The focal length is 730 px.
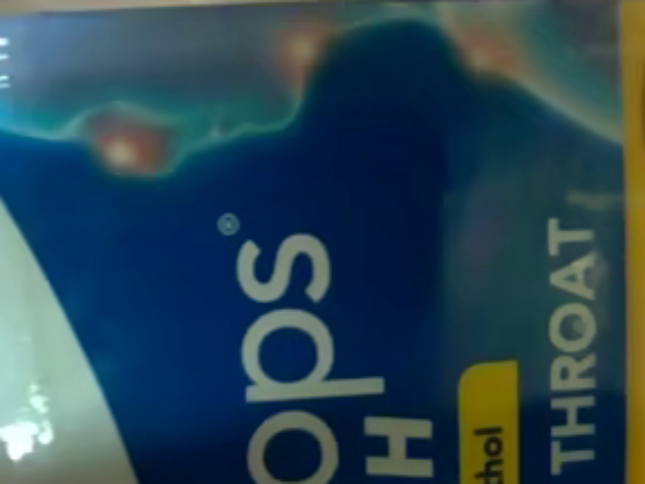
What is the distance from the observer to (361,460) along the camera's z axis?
59mm

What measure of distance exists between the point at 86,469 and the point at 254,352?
0.056 feet

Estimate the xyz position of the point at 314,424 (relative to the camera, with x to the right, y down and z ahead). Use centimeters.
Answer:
(-0.1, 1.5, 5.9)

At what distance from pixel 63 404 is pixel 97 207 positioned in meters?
0.016

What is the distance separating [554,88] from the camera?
58mm

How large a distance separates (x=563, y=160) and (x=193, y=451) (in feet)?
0.125

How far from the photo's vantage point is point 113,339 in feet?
0.193

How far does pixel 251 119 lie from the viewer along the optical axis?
5.8cm

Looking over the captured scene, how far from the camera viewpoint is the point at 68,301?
5.9 centimetres

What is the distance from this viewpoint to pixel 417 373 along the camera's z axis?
0.059 metres

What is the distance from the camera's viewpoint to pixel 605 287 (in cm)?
5.9

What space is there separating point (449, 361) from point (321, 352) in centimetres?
1.0

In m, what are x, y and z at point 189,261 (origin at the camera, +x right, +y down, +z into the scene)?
(-0.011, 0.002, 0.058)

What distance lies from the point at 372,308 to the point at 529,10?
0.088ft

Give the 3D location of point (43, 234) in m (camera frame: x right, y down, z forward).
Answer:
(-0.022, -0.001, 0.058)

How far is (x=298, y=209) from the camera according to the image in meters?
0.058

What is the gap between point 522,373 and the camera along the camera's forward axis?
2.33 inches
